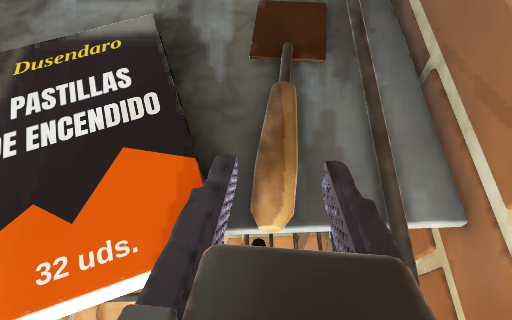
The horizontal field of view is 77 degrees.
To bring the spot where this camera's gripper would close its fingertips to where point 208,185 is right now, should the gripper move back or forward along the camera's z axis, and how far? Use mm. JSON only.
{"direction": "back", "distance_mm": 36}

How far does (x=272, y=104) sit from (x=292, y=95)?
0.016 meters

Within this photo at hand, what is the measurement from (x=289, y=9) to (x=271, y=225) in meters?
0.199

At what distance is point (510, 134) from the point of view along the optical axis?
156 millimetres

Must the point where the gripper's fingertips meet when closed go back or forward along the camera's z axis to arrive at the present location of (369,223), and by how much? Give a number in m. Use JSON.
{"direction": "back", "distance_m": 0.056}

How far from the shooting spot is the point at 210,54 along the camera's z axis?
0.263 meters

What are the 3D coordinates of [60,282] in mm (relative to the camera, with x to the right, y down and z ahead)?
(-94, 59, 156)

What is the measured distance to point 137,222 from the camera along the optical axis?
0.169m

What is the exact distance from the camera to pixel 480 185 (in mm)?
181

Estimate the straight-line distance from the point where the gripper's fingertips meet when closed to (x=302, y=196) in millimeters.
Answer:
40

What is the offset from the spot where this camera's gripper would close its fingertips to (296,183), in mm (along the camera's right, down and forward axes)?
(12, 8, 23)

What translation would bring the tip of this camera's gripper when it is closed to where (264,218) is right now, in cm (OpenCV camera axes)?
(-0.8, 2.5, 0.6)

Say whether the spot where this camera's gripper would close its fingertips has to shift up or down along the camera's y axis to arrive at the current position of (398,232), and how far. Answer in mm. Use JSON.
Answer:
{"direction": "down", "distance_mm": 34}

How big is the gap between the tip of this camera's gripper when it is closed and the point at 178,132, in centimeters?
6.9

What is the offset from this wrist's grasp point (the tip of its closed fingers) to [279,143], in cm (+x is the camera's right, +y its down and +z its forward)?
(0.2, -1.6, 2.2)

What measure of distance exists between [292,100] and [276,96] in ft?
0.035

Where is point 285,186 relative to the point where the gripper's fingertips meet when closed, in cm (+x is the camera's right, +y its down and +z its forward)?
(0.4, 0.8, 1.0)

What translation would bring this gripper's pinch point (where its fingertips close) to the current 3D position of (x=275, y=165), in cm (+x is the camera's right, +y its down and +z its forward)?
(-0.1, -0.3, 1.5)

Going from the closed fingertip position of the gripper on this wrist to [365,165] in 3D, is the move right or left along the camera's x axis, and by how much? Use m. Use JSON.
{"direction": "right", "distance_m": 0.059}

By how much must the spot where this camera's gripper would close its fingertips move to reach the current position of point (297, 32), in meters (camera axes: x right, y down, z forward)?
(0.022, -0.111, 0.099)
